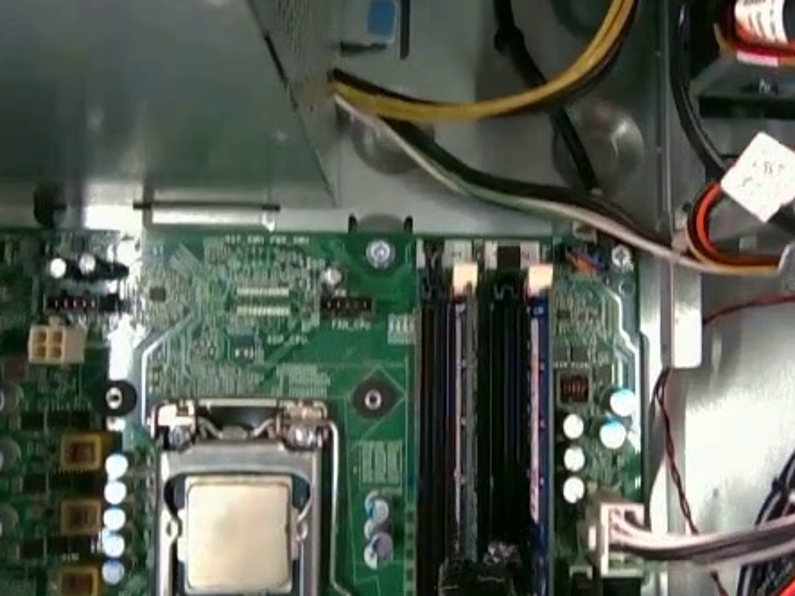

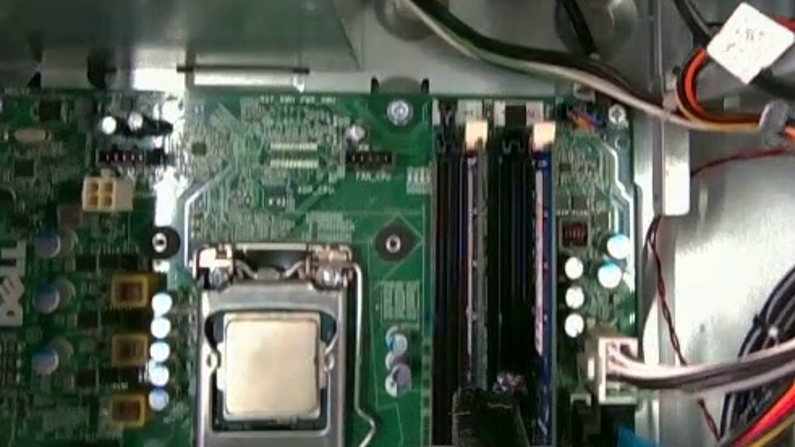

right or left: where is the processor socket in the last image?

left

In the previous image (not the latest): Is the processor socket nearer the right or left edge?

left

